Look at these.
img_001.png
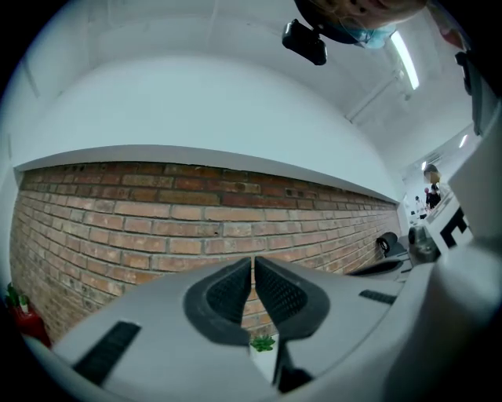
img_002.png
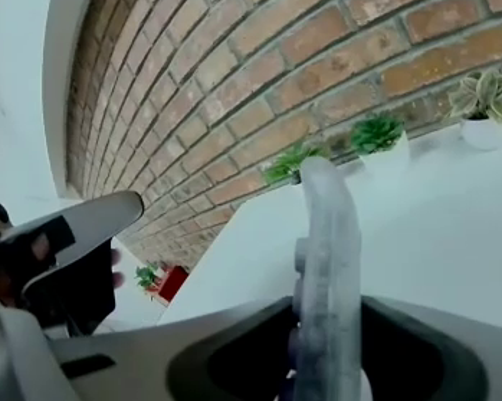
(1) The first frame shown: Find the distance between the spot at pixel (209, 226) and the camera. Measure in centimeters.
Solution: 39.0
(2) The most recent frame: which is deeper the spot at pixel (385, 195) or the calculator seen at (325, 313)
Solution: spot at pixel (385, 195)
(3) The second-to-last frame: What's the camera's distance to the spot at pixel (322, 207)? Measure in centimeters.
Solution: 60.8
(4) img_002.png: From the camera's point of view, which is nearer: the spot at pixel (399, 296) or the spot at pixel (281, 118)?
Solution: spot at pixel (399, 296)
